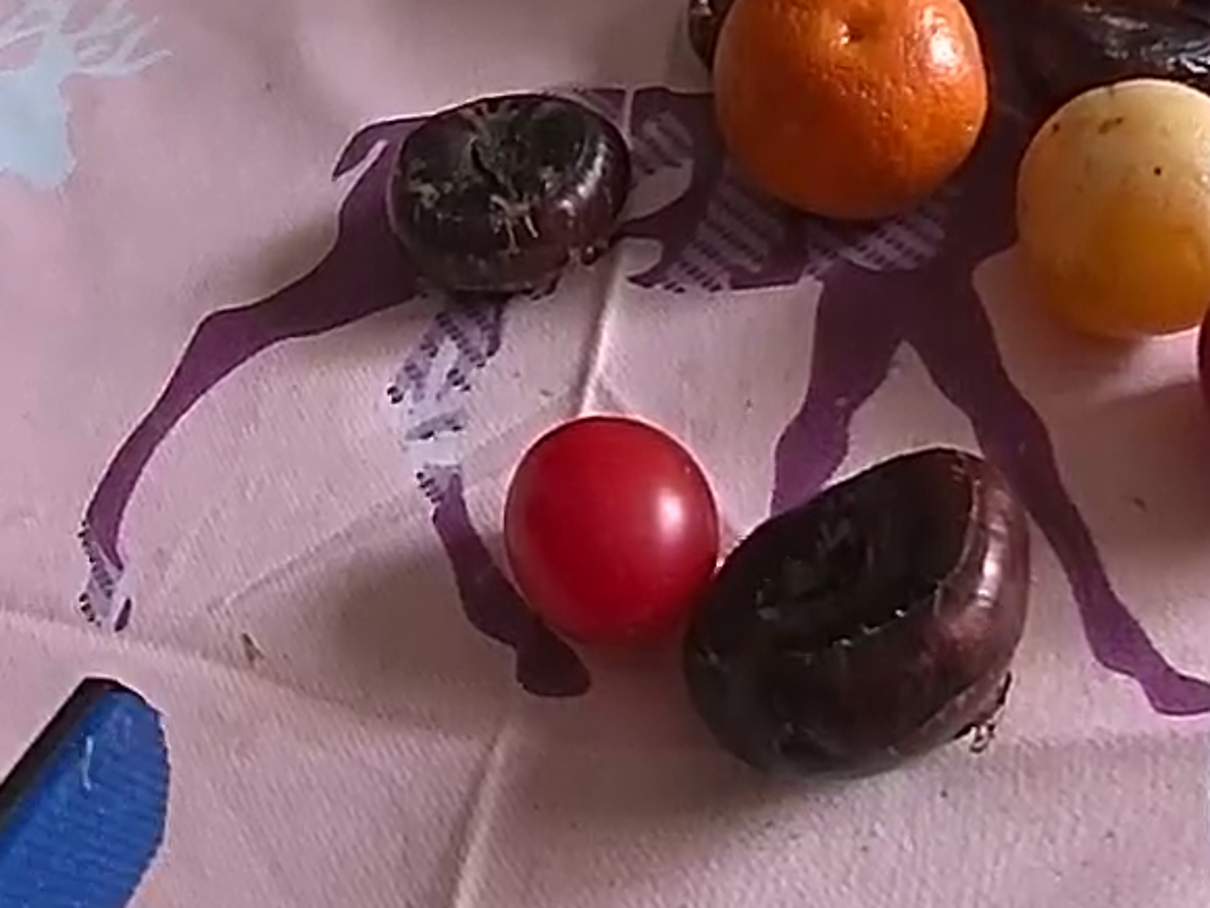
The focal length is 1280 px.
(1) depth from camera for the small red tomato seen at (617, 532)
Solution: The estimated depth of the small red tomato seen at (617, 532) from the camera is 15.9 cm.
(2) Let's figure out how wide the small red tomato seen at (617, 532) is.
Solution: The breadth of the small red tomato seen at (617, 532) is about 2.8 cm.
